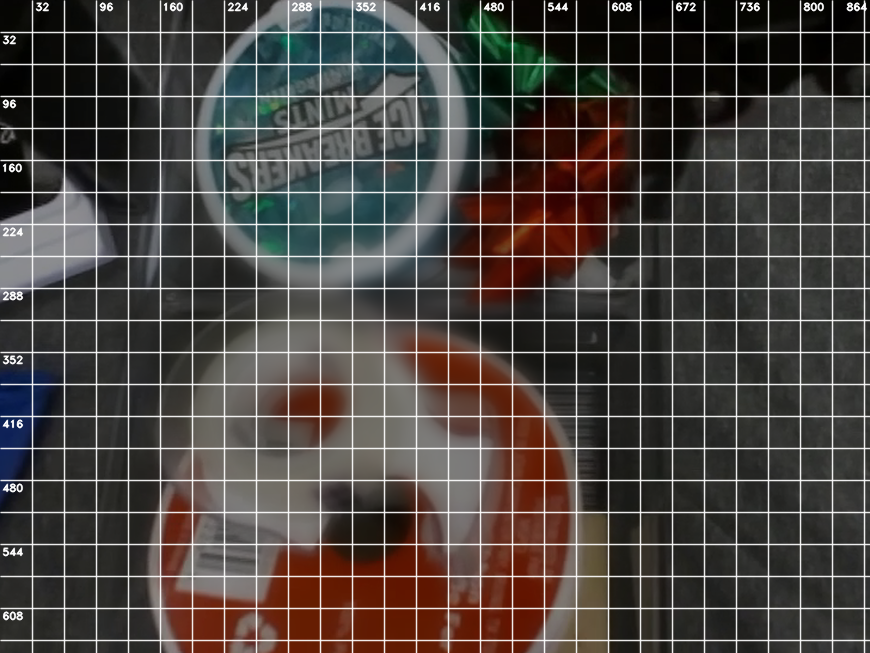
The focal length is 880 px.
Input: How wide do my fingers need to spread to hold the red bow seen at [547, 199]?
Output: 34mm.
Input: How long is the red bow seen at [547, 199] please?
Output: 65mm.
